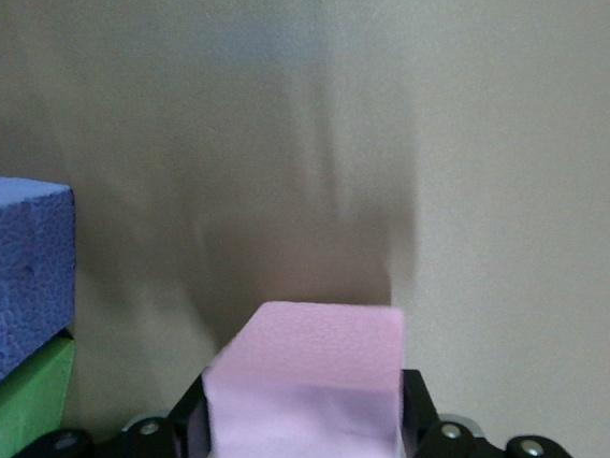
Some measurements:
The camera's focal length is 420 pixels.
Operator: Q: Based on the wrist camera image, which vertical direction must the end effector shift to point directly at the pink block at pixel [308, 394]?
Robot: up
